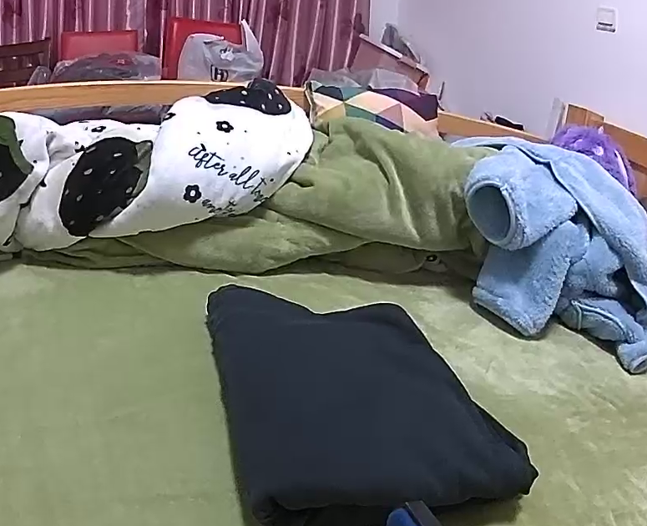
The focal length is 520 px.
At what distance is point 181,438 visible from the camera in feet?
1.436

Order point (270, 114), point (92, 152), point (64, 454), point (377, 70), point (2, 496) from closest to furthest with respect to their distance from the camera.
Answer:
point (2, 496), point (64, 454), point (92, 152), point (270, 114), point (377, 70)

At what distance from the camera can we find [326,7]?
2.503 metres

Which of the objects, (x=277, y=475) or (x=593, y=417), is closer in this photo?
(x=277, y=475)

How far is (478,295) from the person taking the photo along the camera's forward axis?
822 mm

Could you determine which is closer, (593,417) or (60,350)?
(60,350)

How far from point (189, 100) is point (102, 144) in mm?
168

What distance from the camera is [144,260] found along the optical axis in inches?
29.99

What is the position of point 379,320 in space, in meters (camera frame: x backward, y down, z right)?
(-0.619, 0.067, 0.068)

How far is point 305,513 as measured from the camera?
35.4cm

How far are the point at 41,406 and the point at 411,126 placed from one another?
3.399 feet

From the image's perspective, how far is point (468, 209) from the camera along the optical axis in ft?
2.619

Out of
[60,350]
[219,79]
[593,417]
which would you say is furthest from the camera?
[219,79]

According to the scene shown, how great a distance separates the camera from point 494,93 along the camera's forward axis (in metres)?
2.020

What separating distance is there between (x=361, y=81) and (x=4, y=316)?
1.999 meters

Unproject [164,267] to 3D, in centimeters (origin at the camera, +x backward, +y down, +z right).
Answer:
(-77.9, 0.5, -24.7)

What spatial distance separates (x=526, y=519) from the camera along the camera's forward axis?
421mm

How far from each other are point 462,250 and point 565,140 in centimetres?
86.7

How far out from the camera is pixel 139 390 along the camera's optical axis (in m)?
0.489

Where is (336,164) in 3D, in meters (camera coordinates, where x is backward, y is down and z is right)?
(-0.853, -0.164, 0.027)

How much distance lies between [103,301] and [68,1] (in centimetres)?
204.0

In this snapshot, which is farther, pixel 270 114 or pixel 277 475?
pixel 270 114

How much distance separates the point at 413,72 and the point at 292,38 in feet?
2.101
